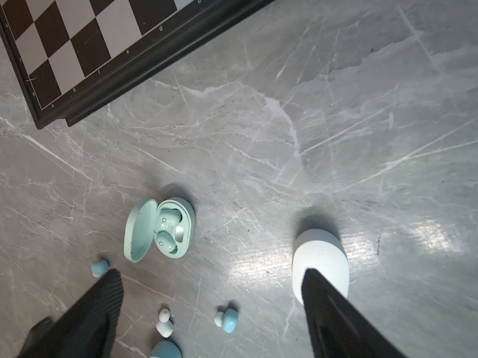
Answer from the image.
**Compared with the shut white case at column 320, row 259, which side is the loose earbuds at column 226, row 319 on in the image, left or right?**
left

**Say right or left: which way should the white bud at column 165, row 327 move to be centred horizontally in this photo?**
right

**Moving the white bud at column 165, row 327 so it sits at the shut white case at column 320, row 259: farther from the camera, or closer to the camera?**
closer

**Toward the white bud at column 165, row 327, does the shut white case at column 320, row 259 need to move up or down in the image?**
down

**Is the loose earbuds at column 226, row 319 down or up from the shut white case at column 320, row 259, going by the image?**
down

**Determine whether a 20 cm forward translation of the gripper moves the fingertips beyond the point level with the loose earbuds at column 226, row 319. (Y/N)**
Y

